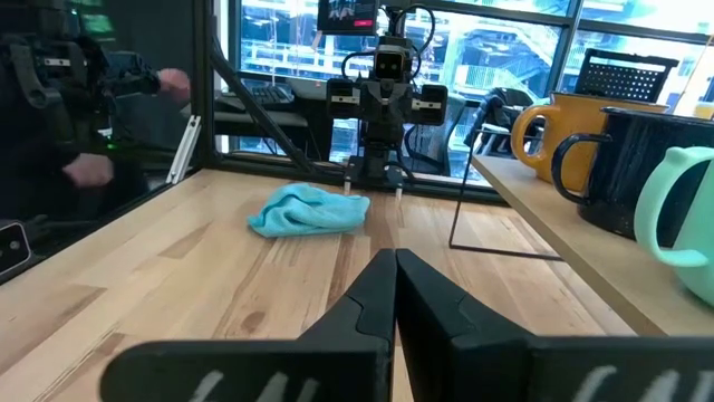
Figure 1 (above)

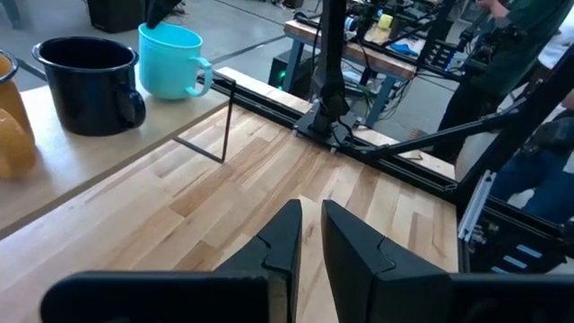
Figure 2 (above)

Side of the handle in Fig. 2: left.
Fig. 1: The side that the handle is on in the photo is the right.
